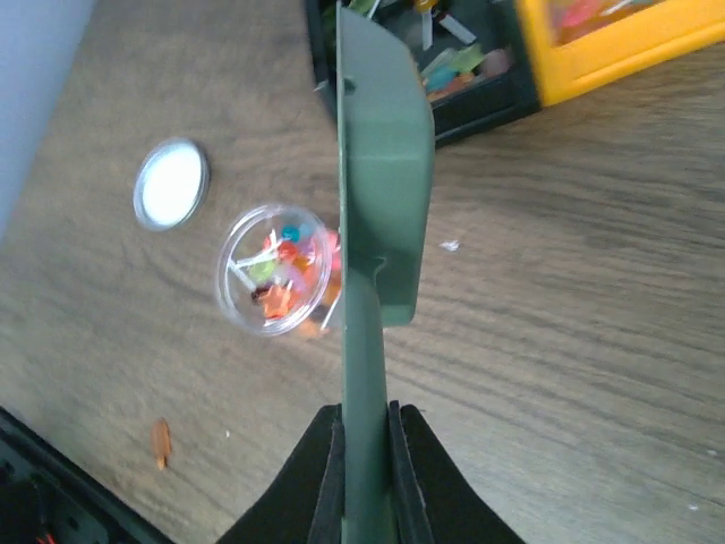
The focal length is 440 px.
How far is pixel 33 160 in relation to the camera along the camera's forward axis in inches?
21.16

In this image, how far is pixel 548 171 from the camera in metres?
0.275

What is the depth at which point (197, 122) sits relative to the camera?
424 millimetres

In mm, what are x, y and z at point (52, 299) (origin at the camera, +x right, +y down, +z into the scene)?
(-324, 29, 461)

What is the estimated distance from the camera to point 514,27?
0.247 metres

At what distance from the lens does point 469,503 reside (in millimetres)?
56

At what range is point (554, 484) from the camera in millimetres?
238

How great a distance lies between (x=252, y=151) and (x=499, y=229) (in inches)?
8.86

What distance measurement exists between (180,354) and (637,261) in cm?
33.9

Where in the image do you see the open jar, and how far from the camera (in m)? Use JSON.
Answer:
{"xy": [279, 270], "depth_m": 0.314}

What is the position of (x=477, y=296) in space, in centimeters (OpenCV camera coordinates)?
(7.4, 1.5, 27.8)

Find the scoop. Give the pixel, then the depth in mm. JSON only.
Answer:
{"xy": [382, 193], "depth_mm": 112}

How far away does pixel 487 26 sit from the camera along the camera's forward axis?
31.0cm

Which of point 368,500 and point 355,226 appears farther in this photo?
point 355,226

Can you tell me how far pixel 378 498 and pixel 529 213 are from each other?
0.785ft

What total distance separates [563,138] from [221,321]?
0.283 m

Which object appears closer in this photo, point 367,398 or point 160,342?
point 367,398

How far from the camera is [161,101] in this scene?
17.94 inches

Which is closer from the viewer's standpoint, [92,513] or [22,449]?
[92,513]
